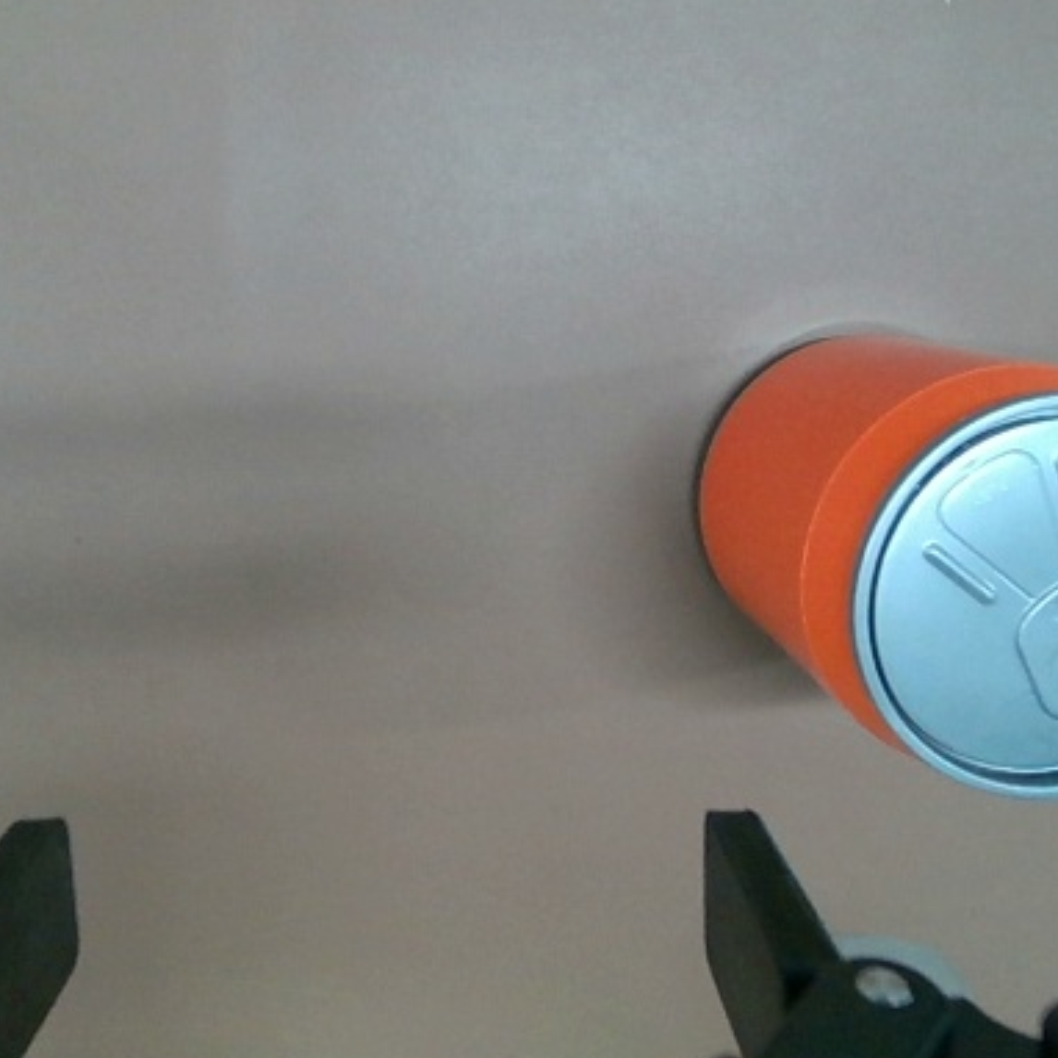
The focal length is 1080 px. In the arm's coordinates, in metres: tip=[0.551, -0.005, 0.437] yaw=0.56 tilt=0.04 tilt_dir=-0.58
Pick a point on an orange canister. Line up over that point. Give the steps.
Orange canister: at (992, 547)
Spot straight below the gripper: (421, 426)
Error right in the picture: about 0.224 m
Error up in the picture: about -0.023 m
Picture right, in the arm's axes = (cos(yaw), sin(yaw)) = (cos(0.56), sin(0.56)) = (0.847, 0.531)
Picture up, in the arm's axes = (-sin(yaw), cos(yaw)) = (-0.531, 0.847)
Move = error right * picture right + error up * picture up = 0.224 * (0.847, 0.531) + (-0.023) * (-0.531, 0.847) = (0.202, 0.099) m
Goal = tip + move = (0.551, -0.005) + (0.202, 0.099) = (0.753, 0.094) m
Distance to move = sqrt(0.202^2 + 0.099^2) = 0.225 m
Already lined up (within 0.02 m)? 0.225 >= 0.02, so no
